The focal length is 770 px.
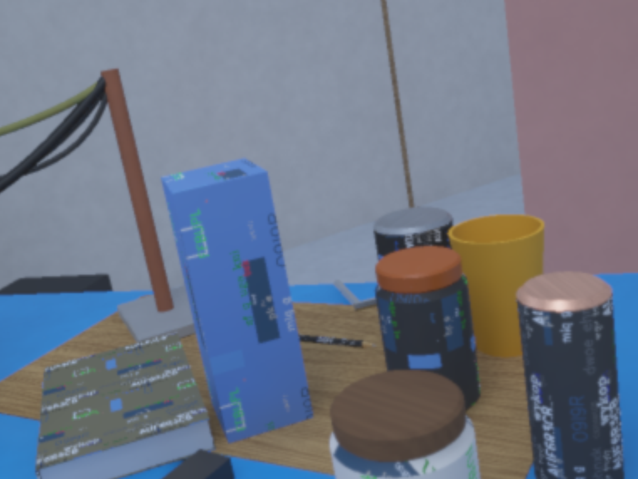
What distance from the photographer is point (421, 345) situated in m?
0.562

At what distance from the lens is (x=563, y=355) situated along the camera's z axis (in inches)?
17.40

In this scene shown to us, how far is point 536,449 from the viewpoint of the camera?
0.481 m

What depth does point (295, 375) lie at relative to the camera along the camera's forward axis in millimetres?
603

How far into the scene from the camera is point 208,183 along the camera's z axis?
0.549 meters

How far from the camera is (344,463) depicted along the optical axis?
1.228 ft

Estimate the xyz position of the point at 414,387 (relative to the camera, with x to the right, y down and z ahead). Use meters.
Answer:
(0.049, 0.076, 0.395)

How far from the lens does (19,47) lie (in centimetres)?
268.2

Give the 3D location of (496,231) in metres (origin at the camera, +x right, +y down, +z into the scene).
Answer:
(0.159, -0.007, 0.695)

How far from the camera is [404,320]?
56.0 cm

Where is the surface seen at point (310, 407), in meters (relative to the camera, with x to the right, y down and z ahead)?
(-0.007, 0.134, 0.614)

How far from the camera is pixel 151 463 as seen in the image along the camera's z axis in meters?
0.583
